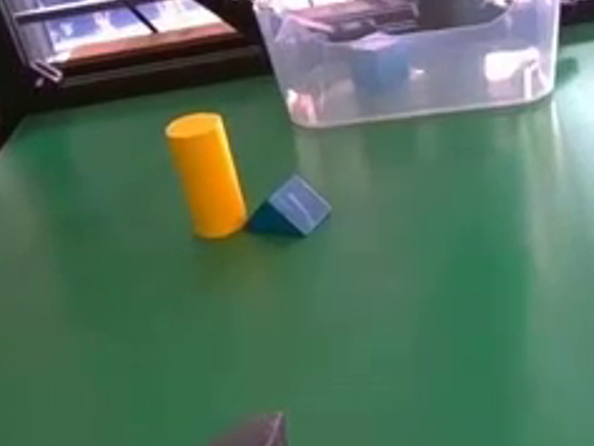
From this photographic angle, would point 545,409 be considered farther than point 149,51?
No

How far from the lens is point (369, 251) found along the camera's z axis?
422mm

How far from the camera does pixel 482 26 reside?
522 mm

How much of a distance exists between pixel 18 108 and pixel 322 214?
353 mm

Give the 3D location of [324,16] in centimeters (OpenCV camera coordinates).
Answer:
(2.0, -13.5, 56.0)

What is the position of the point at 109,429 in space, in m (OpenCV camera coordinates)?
(-0.076, 0.085, 0.341)

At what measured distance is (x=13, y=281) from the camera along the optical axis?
46.7 cm

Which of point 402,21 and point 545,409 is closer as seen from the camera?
point 545,409

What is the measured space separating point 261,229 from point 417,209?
0.284 ft

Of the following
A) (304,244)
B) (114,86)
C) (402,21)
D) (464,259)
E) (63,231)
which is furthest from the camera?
(114,86)

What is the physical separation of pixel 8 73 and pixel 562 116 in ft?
1.42

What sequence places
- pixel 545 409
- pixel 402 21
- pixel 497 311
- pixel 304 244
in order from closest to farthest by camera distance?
pixel 545 409 < pixel 497 311 < pixel 304 244 < pixel 402 21

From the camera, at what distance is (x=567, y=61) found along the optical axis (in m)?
0.61

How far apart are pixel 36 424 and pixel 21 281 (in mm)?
130

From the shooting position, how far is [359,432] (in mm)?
308

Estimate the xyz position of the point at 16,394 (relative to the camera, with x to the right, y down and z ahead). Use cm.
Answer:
(-12.4, 7.7, 37.5)

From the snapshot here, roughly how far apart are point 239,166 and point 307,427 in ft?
0.86

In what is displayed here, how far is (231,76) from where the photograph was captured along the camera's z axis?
27.55 inches

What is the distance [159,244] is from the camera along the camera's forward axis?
0.47 meters

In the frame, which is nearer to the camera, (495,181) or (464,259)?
(464,259)

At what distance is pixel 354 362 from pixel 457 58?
0.26 metres

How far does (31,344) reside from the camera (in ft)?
1.34

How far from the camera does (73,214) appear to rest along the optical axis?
0.53 m
